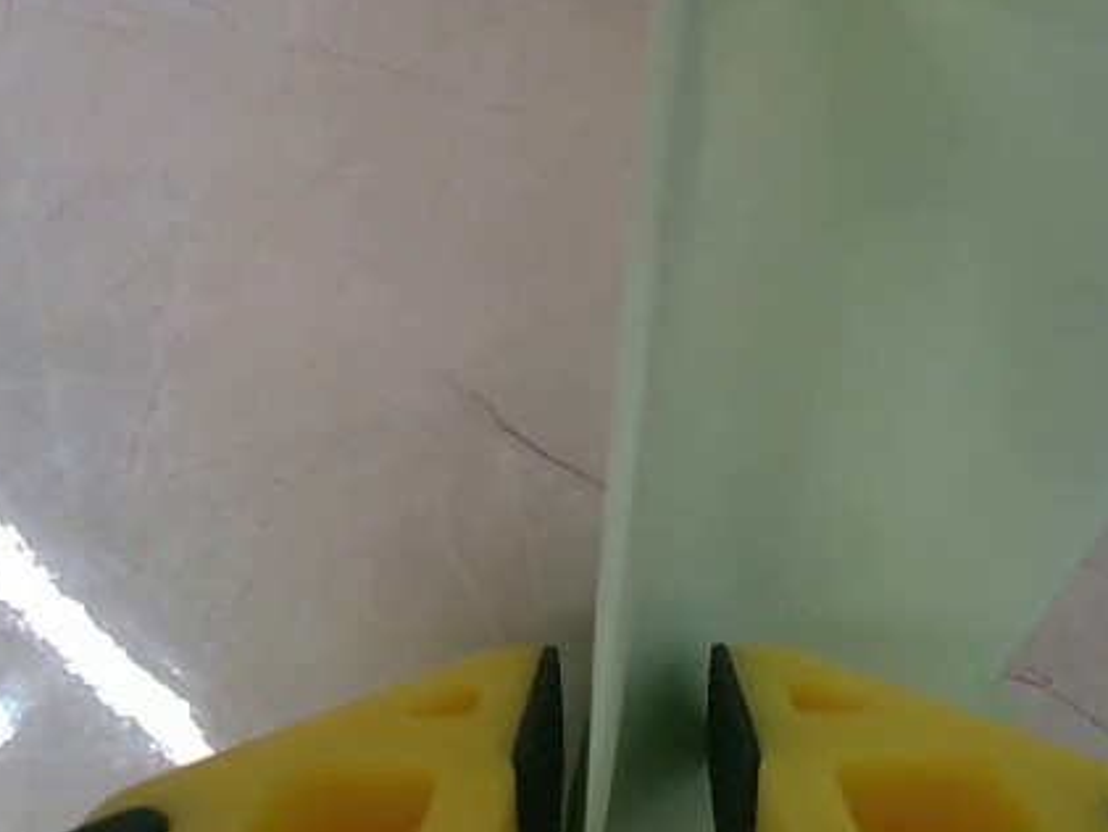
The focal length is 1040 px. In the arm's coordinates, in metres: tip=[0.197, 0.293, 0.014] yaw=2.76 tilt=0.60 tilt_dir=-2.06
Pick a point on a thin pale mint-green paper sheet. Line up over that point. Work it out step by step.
Thin pale mint-green paper sheet: at (985, 188)
Spot straight below the gripper: (634, 696)
Error right in the image ≈ 0.036 m
Error up in the image ≈ 0.048 m
Image right, in the arm's axes = (cos(yaw), sin(yaw)) = (cos(2.76), sin(2.76)) = (-0.928, 0.372)
Image up, in the arm's axes = (-sin(yaw), cos(yaw)) = (-0.372, -0.928)
Move = error right · image right + error up · image up = 0.036 · (-0.928, 0.372) + 0.048 · (-0.372, -0.928) = (-0.051, -0.031) m
New position = tip + move = (0.197, 0.293) + (-0.051, -0.031) = (0.146, 0.262) m
Distance to move = √((-0.051)² + (-0.031)²) = 0.060 m
Lined up to begin with (within 0.02 m)? 0.060 ≥ 0.02, so no
